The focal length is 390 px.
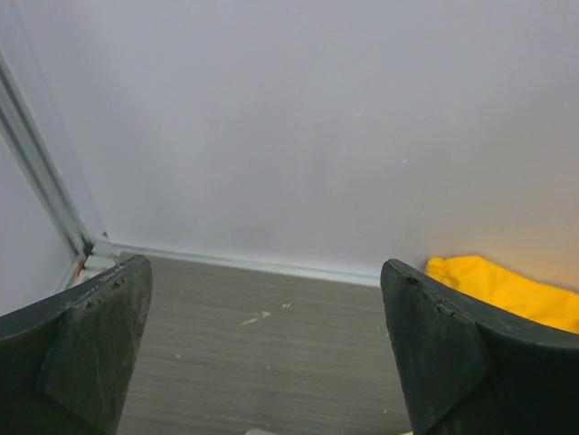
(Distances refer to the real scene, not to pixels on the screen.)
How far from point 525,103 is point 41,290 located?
2.244 ft

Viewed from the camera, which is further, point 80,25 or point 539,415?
point 80,25

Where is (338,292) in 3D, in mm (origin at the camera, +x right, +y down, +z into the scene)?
(77, 117, 614)

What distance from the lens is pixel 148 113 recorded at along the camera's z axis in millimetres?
463

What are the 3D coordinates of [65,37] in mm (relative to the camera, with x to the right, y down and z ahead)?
(-238, -191, 403)

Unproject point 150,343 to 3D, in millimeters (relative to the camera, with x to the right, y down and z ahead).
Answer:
(-195, 176, 537)

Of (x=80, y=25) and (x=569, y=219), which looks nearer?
(x=80, y=25)

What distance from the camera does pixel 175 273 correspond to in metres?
0.615

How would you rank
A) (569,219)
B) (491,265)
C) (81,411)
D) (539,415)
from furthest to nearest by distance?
(491,265) → (569,219) → (81,411) → (539,415)

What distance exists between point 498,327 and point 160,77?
430 mm

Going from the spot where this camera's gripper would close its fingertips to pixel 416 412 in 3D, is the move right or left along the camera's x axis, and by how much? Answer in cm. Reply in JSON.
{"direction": "right", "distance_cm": 4.6}

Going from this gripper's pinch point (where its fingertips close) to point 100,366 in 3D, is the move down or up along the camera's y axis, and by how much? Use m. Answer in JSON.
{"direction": "down", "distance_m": 0.022}

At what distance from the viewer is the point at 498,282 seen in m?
0.586

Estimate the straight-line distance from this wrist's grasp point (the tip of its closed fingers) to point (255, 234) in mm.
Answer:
456

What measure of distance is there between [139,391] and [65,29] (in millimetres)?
433

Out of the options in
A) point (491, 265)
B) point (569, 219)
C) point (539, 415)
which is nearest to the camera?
point (539, 415)

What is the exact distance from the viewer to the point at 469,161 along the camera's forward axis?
0.471 metres

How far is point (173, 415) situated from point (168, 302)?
6.37 inches

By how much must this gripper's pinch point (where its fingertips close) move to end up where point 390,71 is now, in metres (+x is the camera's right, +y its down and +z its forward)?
(0.111, -0.167, 0.252)

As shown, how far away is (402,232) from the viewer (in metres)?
0.568

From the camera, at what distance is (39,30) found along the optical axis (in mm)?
399

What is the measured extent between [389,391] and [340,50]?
424 millimetres

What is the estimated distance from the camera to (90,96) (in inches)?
17.79

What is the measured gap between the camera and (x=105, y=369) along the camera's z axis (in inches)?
4.18

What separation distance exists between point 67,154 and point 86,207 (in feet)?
0.339

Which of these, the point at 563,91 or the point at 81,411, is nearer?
the point at 81,411

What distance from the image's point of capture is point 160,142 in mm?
493
